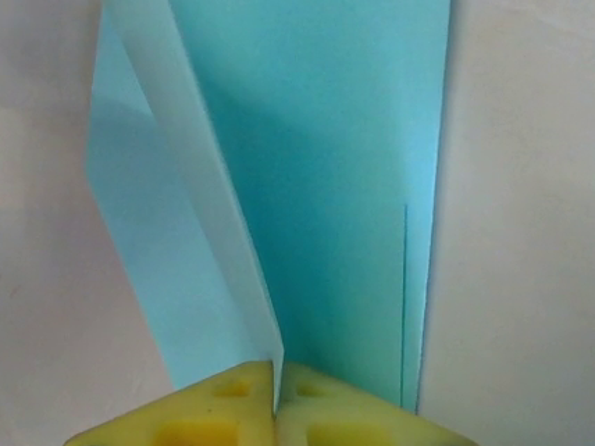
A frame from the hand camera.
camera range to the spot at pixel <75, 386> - 160 mm.
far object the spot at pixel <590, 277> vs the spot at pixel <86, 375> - The spot at pixel <86, 375>.
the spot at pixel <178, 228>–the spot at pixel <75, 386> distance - 72 mm.
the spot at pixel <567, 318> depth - 71 mm.
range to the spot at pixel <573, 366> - 71 mm.
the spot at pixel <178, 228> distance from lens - 121 mm.
